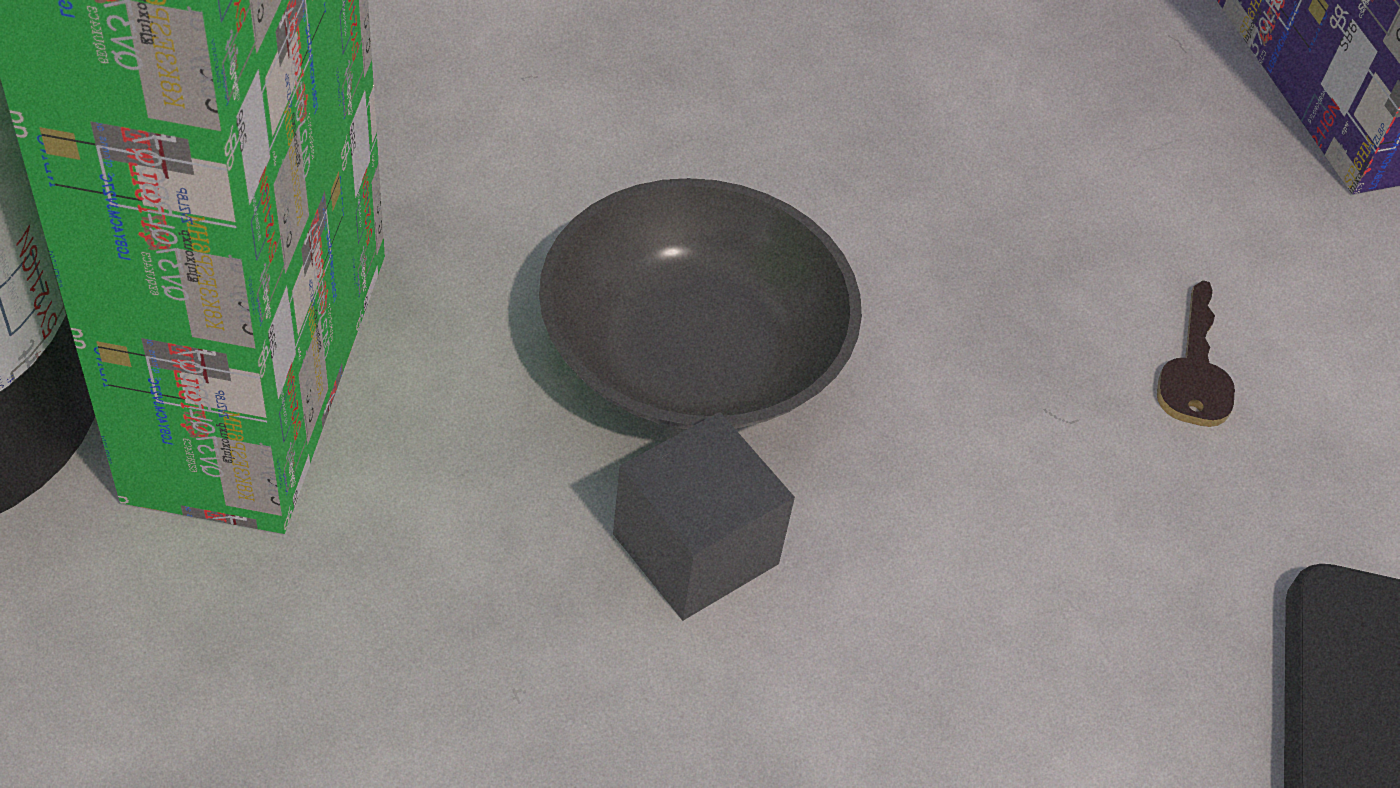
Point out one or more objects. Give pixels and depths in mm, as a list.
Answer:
- key [1197,372]: 493 mm
- bowl [700,302]: 491 mm

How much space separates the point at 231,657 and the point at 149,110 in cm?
14.1

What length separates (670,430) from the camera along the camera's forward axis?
469mm

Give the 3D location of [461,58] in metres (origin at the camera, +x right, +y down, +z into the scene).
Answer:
(-0.071, -0.100, 0.545)

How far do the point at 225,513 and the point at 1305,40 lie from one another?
0.34 metres

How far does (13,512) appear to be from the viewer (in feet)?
1.43

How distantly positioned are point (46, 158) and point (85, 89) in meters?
0.02

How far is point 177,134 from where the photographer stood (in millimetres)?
336

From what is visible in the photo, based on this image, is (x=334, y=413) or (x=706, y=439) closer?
(x=706, y=439)

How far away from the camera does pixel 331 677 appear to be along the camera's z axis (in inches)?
16.46

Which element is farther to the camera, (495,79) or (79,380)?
(495,79)

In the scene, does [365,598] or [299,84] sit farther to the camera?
[365,598]

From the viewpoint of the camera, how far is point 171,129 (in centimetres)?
33.5

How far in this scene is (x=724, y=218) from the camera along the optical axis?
49.6 cm

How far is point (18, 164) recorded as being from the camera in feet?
1.25

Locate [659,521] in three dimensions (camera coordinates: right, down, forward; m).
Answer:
(-0.009, 0.029, 0.420)

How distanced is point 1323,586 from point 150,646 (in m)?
0.28

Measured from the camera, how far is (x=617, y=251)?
0.49 metres
